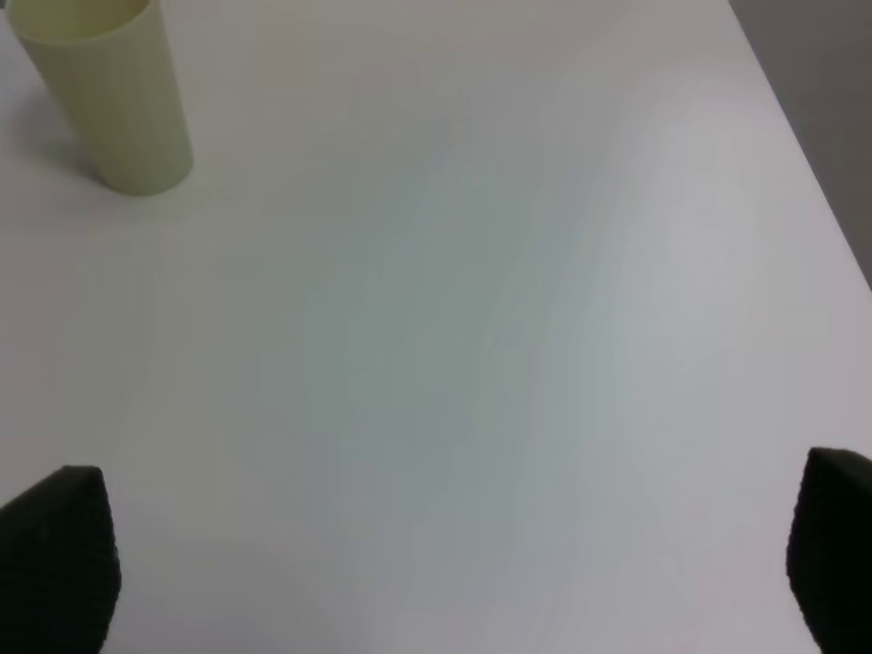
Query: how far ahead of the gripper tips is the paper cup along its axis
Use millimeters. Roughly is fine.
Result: ~255 mm.
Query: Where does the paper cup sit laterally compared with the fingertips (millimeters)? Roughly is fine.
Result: Left 130 mm.
